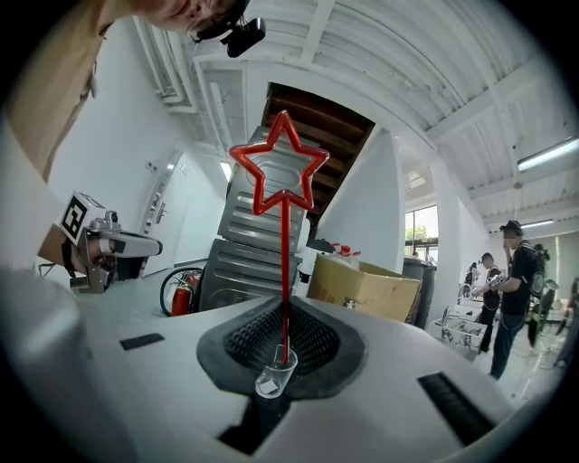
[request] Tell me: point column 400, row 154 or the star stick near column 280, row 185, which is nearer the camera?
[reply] star stick near column 280, row 185
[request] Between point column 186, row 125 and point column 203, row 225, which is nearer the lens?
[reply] point column 186, row 125
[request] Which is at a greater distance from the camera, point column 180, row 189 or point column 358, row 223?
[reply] point column 180, row 189
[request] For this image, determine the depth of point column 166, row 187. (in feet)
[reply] 5
